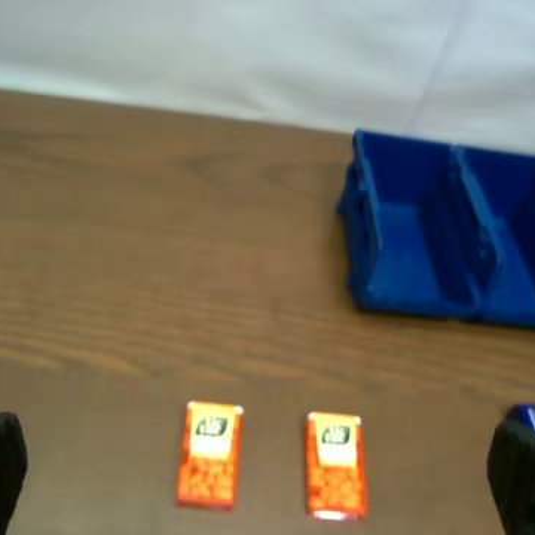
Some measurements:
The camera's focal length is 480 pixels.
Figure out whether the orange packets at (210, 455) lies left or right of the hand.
Left
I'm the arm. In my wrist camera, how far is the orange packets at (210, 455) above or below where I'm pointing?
17.1 cm down
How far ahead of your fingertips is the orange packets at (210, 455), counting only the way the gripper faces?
~15.0 cm
